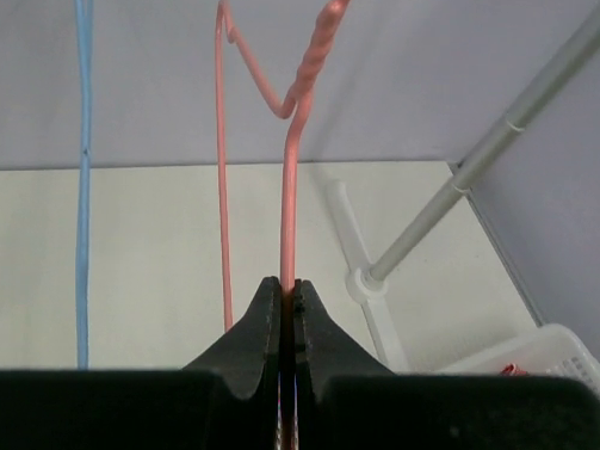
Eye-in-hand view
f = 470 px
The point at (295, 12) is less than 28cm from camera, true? No
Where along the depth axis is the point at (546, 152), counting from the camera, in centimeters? I'd estimate 82.1cm.
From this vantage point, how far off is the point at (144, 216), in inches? Roughly 25.7in.
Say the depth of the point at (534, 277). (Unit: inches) It's about 33.9in away.
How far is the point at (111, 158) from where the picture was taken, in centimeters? About 66.8cm.
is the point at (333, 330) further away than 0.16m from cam No
